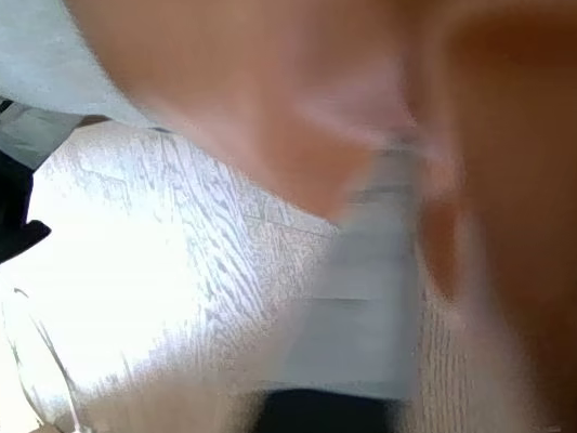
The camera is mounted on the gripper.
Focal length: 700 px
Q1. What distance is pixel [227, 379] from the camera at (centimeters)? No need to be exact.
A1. Around 80 centimeters.

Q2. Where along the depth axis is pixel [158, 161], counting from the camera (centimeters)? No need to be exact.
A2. Around 74 centimeters.

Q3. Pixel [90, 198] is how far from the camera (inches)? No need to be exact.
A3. Around 37 inches.

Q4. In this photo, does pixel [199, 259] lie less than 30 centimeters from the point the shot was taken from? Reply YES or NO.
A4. NO.

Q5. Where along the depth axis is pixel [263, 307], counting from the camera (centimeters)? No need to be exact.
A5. Around 66 centimeters.

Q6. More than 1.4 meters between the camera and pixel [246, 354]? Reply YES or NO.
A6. NO.

